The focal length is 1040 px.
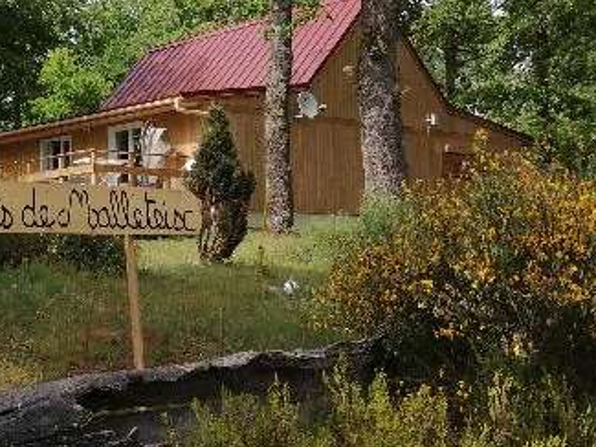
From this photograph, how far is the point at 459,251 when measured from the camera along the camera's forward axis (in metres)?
8.06

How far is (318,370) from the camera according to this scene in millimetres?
7719

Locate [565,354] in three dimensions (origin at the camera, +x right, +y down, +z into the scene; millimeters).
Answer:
(1980, 968, 7774)

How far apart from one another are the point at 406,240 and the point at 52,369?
3.10 metres

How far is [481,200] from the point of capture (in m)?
8.24

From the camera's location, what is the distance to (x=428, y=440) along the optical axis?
21.0ft

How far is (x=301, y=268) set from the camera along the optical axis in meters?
14.4

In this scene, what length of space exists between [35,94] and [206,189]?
28.2 m

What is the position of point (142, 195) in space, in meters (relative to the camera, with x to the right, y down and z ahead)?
(-1.27, -0.23, 8.41)

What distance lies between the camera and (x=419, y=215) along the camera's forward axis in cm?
884

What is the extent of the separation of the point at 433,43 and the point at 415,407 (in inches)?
1178

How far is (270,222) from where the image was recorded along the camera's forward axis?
67.3 feet

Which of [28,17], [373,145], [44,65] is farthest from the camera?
[44,65]

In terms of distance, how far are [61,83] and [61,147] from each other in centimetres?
966

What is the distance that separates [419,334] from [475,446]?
2.63 metres

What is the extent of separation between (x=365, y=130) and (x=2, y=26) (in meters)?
11.8

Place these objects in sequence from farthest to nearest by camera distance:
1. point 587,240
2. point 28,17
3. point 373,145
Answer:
1. point 28,17
2. point 373,145
3. point 587,240

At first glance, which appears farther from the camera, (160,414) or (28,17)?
(28,17)

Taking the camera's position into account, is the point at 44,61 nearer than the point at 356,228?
No

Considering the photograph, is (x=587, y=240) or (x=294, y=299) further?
(x=294, y=299)

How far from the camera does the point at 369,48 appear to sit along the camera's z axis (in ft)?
45.4

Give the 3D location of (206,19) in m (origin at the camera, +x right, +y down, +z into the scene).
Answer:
(-1.68, -3.75, 18.85)

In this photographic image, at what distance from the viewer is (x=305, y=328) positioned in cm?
997
